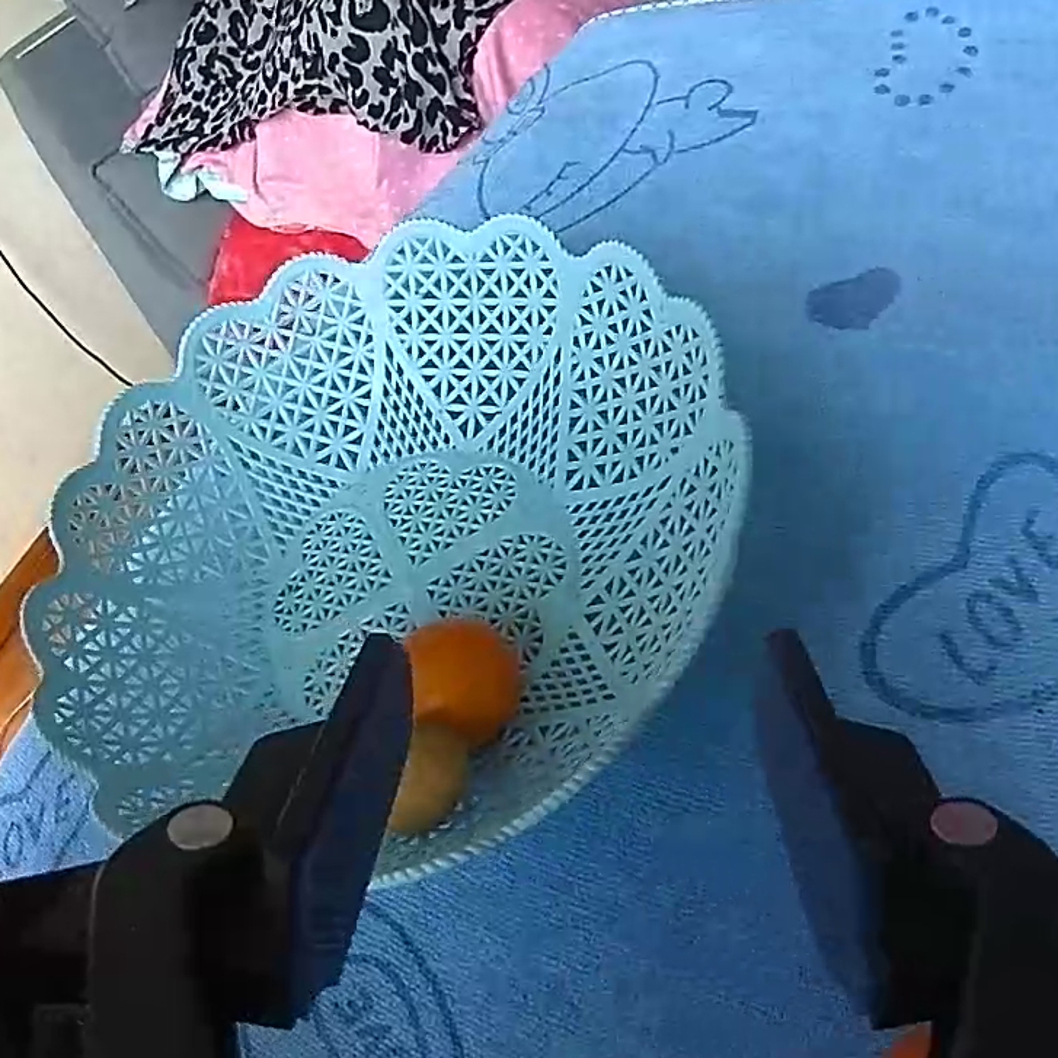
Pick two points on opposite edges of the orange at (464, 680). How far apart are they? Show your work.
Physical size ≈ 3.3 cm
Endpoints: (457, 617), (473, 749)
Size in pixels = √((473 − 457)² + (749 − 617)²) = 133 px
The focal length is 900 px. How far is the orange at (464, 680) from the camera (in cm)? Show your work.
Distance = focal length × physical size ÷ size in pixels = 900 × 3.3 ÷ 133 = 22.3 cm
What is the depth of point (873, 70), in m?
0.389
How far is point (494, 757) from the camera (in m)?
0.212
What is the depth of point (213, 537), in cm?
28.7
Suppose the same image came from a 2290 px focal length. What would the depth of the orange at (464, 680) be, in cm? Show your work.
Distance = focal length × physical size ÷ size in pixels = 2290 × 3.3 ÷ 133 = 56.8 cm
